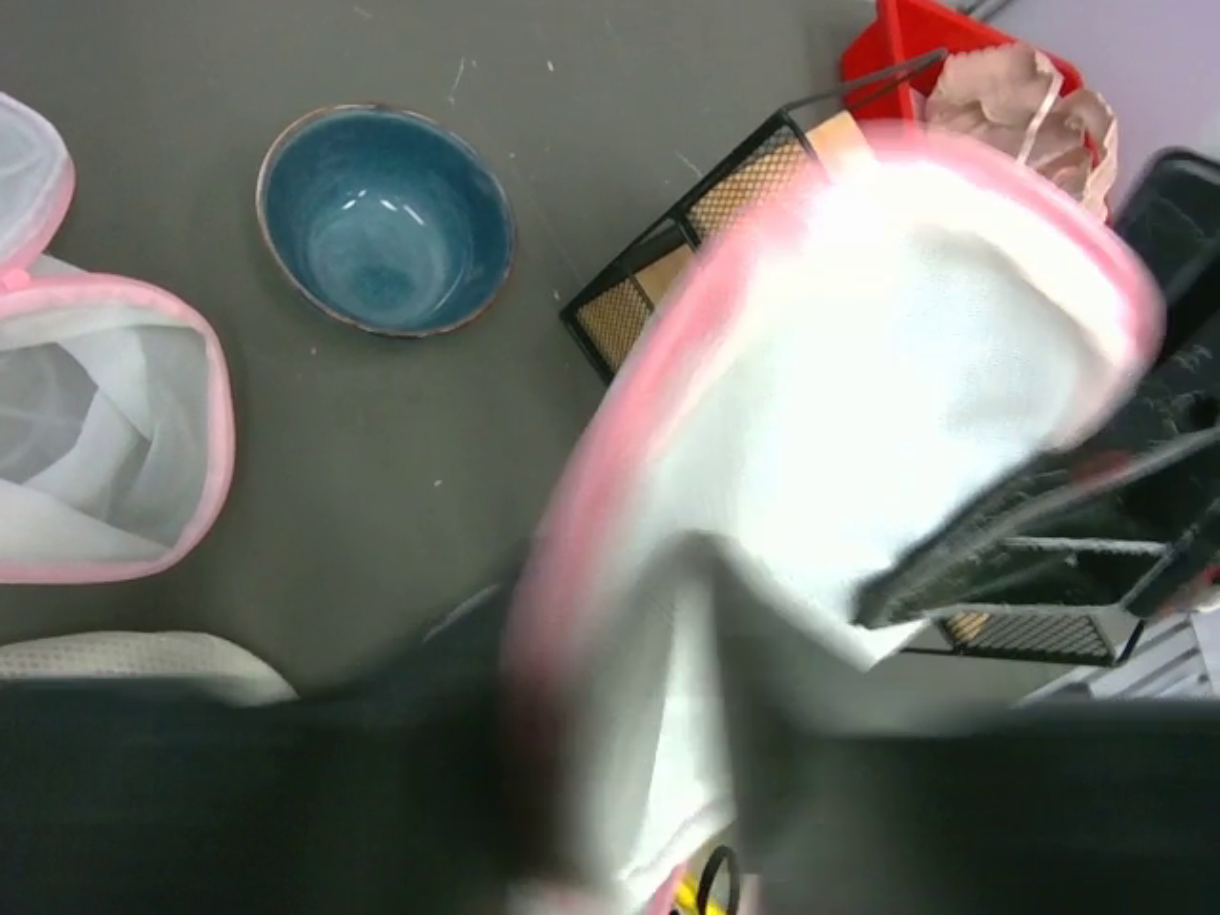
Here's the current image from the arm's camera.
Prompt: Not the length, the width: how wide is the blue bowl (m)? Number only.
Response: 0.139

